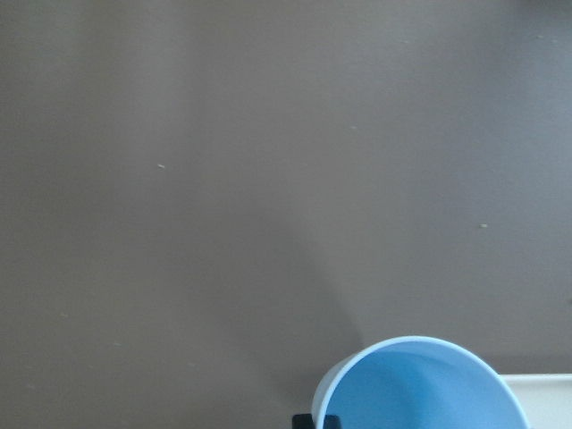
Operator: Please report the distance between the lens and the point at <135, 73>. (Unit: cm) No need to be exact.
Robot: 24
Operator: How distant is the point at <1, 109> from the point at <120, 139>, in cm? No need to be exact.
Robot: 6
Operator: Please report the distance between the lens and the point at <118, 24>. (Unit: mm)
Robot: 239
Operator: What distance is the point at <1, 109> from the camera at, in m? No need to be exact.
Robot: 0.22
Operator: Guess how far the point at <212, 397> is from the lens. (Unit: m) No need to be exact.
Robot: 0.23
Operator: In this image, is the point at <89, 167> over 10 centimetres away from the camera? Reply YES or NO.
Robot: YES
